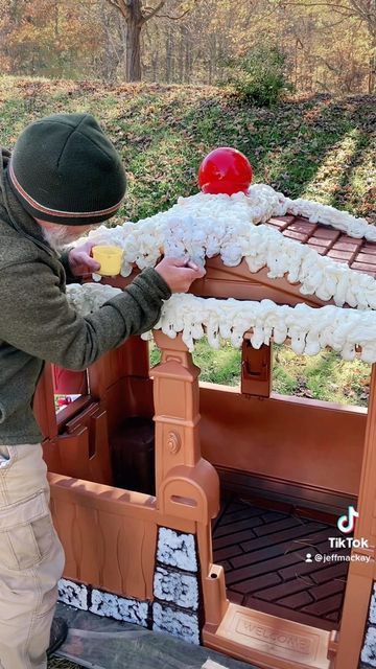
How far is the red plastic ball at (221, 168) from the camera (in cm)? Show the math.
Edge pixels: (198, 172), (252, 172)
Physical span: about 16.6 cm
Apparent span = 252 - 198 = 54 px
Focal length: about 590 px
Depth = focal length * physical span / apparent span = 590 * 16.6 / 54 = 181.4 cm
